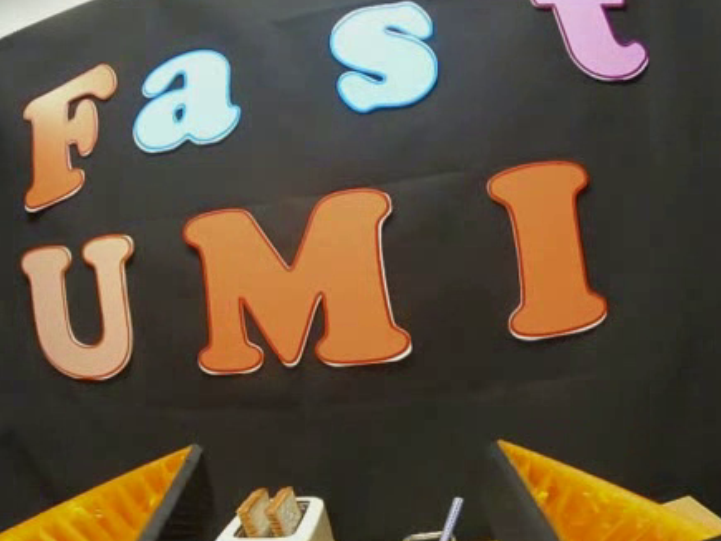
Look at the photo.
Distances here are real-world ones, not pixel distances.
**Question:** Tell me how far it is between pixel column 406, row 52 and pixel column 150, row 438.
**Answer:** ~829 mm.

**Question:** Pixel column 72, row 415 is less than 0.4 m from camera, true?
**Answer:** No.

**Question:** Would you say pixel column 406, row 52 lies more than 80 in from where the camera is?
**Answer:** No.

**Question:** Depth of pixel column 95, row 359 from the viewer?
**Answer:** ~843 mm.

